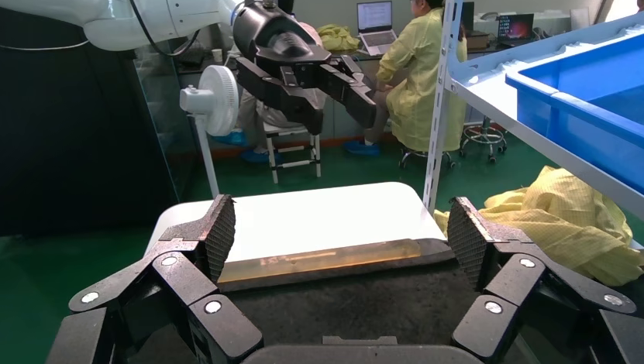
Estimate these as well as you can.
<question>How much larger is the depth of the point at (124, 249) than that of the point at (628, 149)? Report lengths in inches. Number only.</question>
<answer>61.6</answer>
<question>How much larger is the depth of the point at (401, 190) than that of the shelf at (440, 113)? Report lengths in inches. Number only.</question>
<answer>5.3</answer>
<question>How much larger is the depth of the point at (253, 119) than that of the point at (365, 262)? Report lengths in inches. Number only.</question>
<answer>70.3</answer>
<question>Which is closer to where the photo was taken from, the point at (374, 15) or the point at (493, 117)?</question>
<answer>point at (493, 117)</answer>
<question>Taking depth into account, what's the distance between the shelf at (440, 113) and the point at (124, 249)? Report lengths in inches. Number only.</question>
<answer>73.6</answer>
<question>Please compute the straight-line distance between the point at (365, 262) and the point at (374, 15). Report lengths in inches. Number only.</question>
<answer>95.1</answer>
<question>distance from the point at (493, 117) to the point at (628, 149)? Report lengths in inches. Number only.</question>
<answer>7.7</answer>
